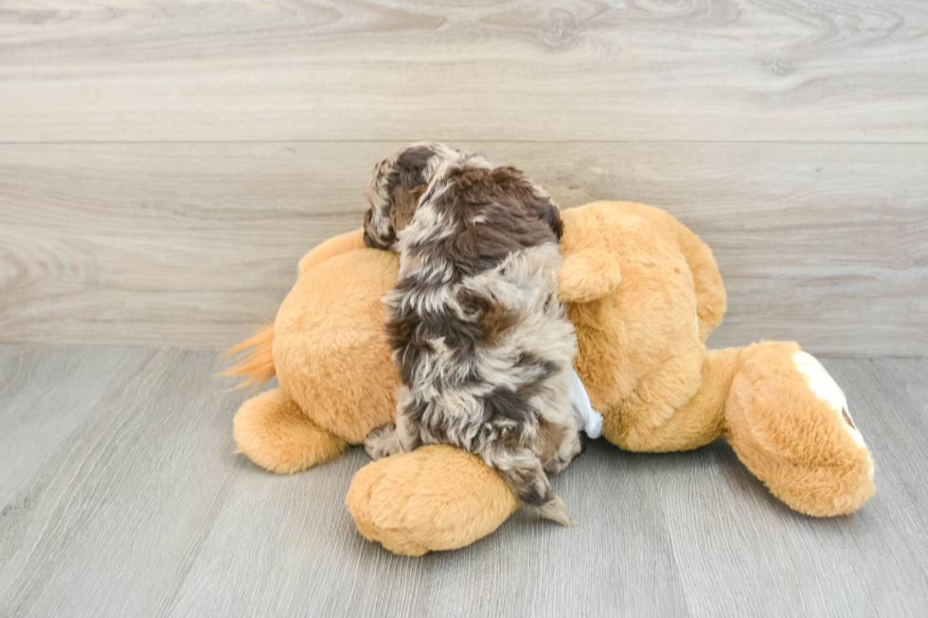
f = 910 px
From the camera, the surface at (126, 106) is more distant than the tan teddy bear located at (616, 367) by 14 centimetres.
From the camera, the surface at (382, 95) is more distant than the merle puppy located at (475, 316) by 15 centimetres.
From the camera, the surface at (327, 109) is more distant than the surface at (590, 520) by 12 centimetres.
